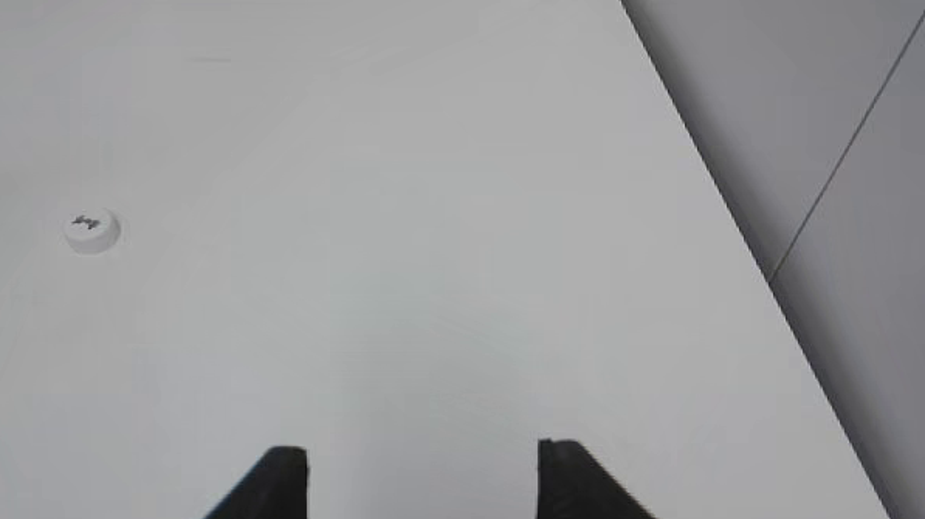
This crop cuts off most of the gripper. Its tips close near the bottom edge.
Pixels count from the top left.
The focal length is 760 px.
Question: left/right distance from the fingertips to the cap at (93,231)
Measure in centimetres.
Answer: left 18.6

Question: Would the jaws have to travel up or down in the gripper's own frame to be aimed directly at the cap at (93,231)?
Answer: down

